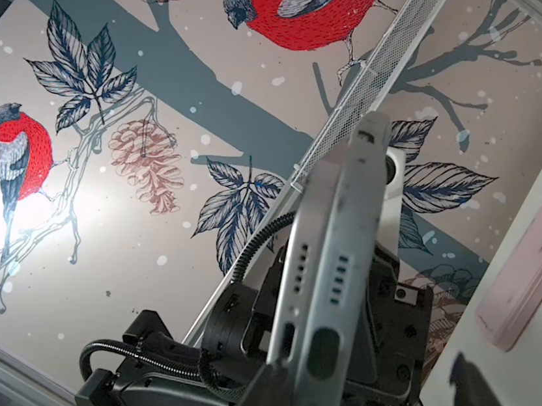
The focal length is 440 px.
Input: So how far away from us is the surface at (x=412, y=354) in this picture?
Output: 0.248 metres
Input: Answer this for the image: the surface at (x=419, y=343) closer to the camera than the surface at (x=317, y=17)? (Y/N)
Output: Y
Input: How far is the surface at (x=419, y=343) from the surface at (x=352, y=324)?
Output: 0.176 metres
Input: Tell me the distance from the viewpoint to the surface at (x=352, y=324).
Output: 0.097 metres
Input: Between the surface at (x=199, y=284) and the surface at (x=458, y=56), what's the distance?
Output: 0.625 metres
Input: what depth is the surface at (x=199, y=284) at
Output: 0.856 metres
